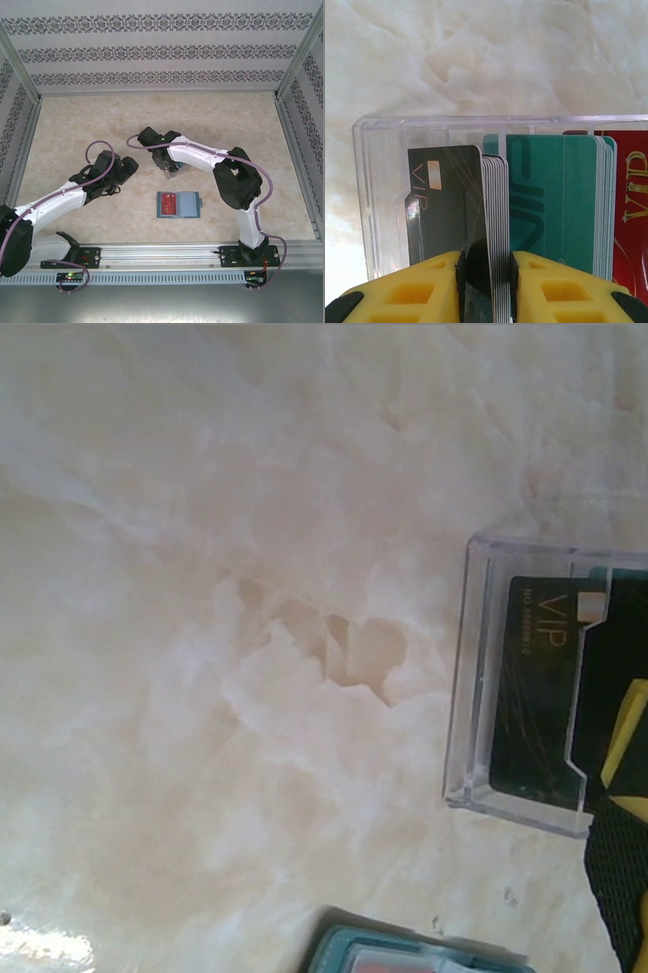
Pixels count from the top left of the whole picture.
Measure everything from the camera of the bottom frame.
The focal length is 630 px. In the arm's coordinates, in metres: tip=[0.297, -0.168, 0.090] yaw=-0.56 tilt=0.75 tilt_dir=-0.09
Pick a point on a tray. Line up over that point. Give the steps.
Tray: pixel (476, 669)
Spot straight below the gripper: (82, 699)
Offset right in the picture ≈ 0.158 m
Offset up in the picture ≈ -0.018 m, ignoring height (the point only appears above the landing spot because of the viewpoint)
Picture right, in the arm's axes = (cos(yaw), sin(yaw)) = (cos(-0.56), sin(-0.56)) = (0.847, -0.531)
Picture up, in the arm's axes = (-sin(yaw), cos(yaw)) = (0.531, 0.847)
Move = offset right × picture right + offset up × picture up = 0.158 × (0.847, -0.531) + (-0.018) × (0.531, 0.847) = (0.124, -0.099) m
New position = tip + move = (0.297, -0.168) + (0.124, -0.099) = (0.421, -0.267) m
Distance to move = √(0.124² + (-0.099)²) = 0.159 m
Lined up before moving (within 0.02 m)? 0.159 ≥ 0.02, so no
